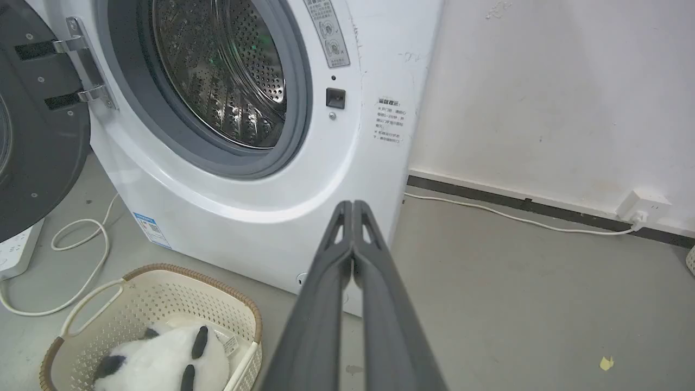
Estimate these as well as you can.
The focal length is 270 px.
Do you have the plush laundry in sight?
=> yes
Give an estimate of the distance between the surface at <494, 55> and the surface at <508, 127>. Answer in centimeters. Number only.
=> 19
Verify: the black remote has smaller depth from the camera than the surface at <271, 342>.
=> black remote not found
The basket nearer to the lens than the surface at <94, 330>?
=> no
Do you think the surface at <497, 200> or the surface at <79, 100> is closer to the camera?
=> surface at <79, 100>
